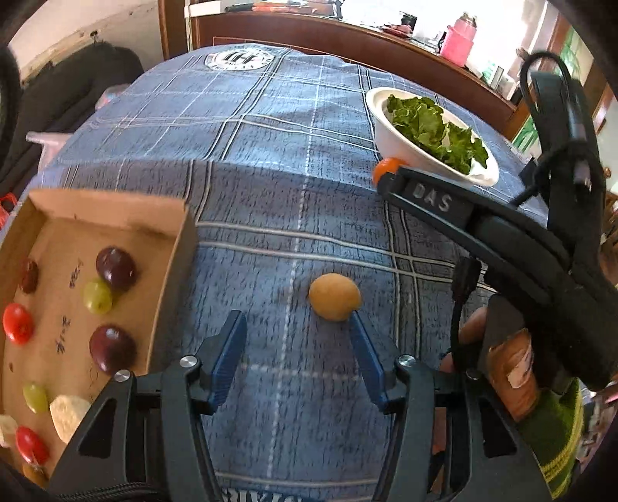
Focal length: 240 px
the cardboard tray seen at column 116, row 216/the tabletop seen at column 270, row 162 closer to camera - The cardboard tray.
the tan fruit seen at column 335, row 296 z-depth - 12.6 cm.
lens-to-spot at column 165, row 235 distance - 14.1 cm.
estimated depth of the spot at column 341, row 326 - 13.3 cm.
